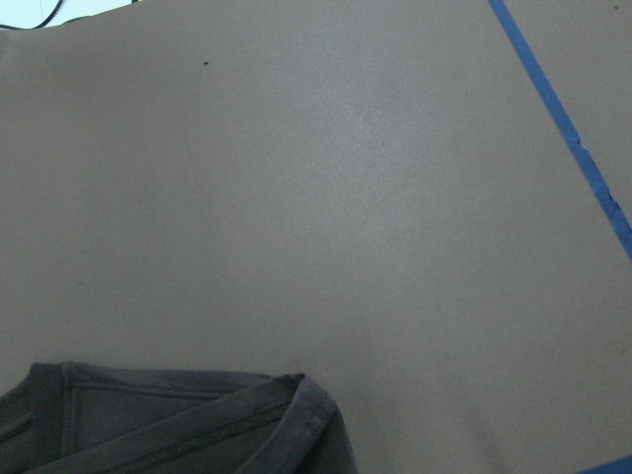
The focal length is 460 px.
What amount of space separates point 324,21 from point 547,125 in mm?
175

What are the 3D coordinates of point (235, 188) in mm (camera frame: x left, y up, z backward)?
(54, 31, -301)

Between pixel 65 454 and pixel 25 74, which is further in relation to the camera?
pixel 25 74

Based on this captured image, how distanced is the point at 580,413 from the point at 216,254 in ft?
0.73

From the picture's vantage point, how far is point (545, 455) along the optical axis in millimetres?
236

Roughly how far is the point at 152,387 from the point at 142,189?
129mm

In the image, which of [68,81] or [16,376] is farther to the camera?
[68,81]

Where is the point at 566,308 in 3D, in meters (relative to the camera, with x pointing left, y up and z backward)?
(-0.142, -0.042, -0.259)

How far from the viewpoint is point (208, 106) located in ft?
1.06

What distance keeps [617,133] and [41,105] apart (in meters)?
0.40

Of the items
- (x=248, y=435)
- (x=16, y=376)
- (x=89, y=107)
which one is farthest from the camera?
(x=89, y=107)

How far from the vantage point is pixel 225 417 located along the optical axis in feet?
0.83

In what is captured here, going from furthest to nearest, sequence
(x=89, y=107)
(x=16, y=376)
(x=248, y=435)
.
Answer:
1. (x=89, y=107)
2. (x=16, y=376)
3. (x=248, y=435)

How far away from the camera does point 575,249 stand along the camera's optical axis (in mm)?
270

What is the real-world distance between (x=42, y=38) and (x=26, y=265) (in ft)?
0.61

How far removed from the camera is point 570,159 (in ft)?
0.95

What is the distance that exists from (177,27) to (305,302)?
23.7 cm

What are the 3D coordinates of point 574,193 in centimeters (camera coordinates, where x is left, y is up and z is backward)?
(-15.9, 2.6, -28.1)

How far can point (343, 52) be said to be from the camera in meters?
0.33

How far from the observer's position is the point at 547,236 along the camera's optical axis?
27.4 cm

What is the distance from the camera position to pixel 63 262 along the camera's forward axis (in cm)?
29.4

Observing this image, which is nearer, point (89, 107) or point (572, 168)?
point (572, 168)

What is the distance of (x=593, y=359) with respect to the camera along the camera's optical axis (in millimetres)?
249
